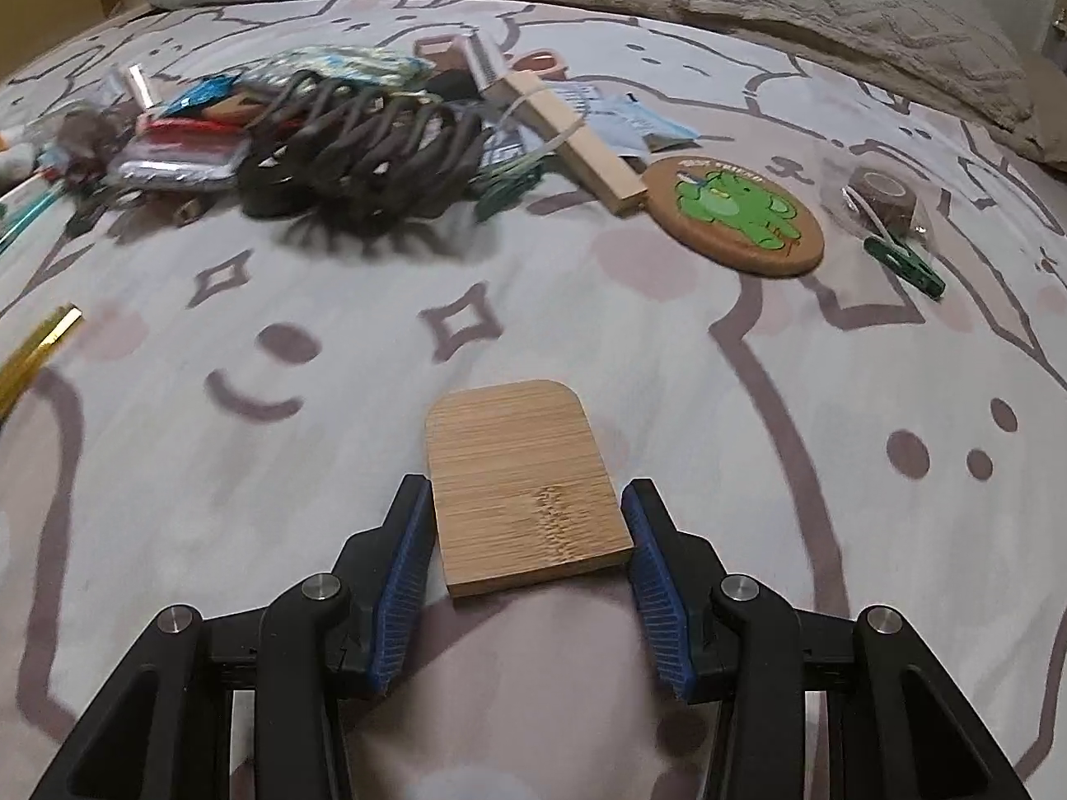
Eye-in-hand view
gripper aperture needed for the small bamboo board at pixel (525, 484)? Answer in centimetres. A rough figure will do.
roughly 4 centimetres

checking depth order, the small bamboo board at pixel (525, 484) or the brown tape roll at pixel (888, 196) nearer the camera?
the small bamboo board

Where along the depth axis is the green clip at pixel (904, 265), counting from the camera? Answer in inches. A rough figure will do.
roughly 8 inches

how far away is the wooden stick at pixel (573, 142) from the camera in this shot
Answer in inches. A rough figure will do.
roughly 9 inches

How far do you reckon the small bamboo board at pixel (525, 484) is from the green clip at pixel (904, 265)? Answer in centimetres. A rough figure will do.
roughly 23 centimetres

